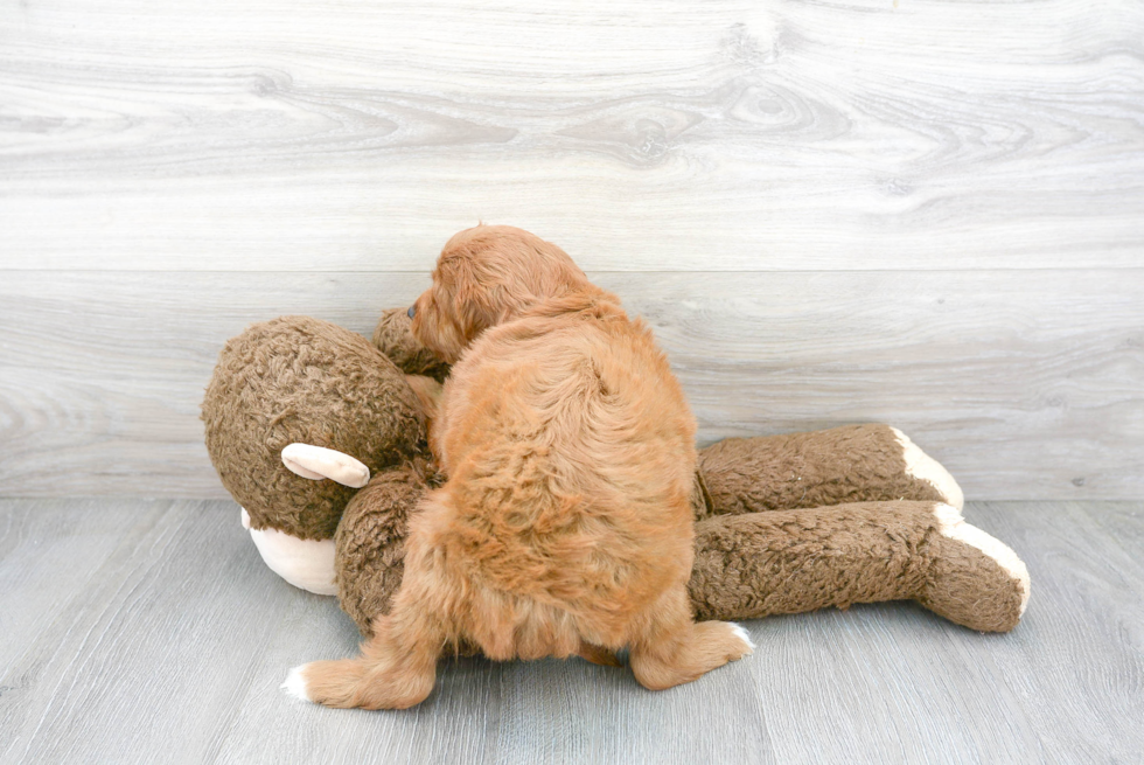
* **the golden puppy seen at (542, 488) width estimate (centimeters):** 16.2
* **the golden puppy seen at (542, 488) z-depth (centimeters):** 59.4
